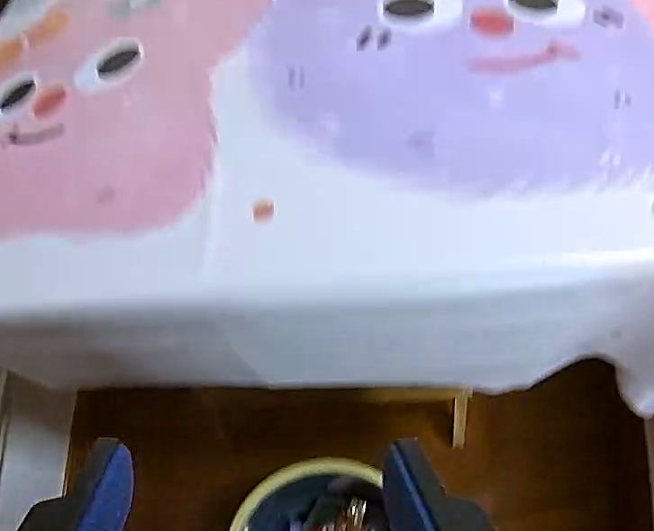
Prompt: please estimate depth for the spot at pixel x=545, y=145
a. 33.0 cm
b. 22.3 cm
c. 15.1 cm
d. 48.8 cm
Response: a

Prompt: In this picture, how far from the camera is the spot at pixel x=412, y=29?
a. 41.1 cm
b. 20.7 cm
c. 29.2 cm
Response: a

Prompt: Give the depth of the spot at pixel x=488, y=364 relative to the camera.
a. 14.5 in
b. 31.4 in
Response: a

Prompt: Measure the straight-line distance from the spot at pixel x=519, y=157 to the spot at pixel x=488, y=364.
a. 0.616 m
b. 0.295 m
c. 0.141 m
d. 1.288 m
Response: c

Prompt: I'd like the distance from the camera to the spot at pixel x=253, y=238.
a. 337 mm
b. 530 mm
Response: a

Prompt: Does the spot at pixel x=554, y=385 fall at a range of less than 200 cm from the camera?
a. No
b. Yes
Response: b

